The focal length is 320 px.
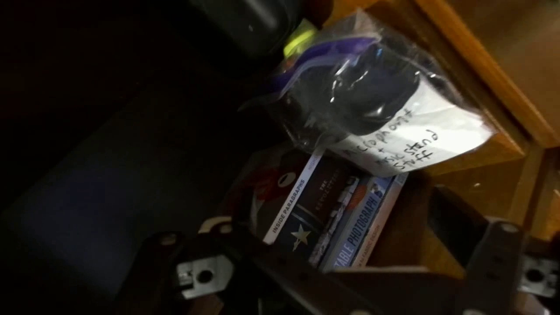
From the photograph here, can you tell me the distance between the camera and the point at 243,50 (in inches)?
9.73

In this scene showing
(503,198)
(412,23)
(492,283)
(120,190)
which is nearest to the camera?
(492,283)

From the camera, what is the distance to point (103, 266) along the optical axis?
469 millimetres

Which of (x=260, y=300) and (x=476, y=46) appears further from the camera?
(x=476, y=46)

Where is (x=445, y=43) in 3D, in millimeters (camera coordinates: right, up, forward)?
(118, 85, 234)

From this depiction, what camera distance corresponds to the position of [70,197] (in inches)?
18.50

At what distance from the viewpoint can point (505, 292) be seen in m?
0.08

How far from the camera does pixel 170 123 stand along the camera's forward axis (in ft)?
1.78

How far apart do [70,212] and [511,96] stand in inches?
21.46

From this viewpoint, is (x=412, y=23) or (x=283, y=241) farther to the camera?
(x=283, y=241)

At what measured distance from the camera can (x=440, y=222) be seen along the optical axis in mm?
148

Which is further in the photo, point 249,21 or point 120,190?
point 120,190

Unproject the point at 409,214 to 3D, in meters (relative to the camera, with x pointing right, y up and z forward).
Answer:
(0.129, -0.056, 0.325)

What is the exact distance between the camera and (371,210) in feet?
1.07

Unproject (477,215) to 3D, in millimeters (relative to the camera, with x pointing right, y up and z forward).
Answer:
(78, -22, 128)

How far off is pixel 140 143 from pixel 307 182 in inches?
12.31

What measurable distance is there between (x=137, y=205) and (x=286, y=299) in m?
0.48

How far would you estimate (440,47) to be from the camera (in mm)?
231

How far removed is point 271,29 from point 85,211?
0.41 metres

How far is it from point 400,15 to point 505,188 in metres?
0.16

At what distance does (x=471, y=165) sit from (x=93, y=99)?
50.5 cm

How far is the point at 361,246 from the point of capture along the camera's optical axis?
31.8 cm

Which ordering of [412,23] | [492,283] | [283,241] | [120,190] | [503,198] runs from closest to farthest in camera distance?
[492,283]
[412,23]
[503,198]
[283,241]
[120,190]
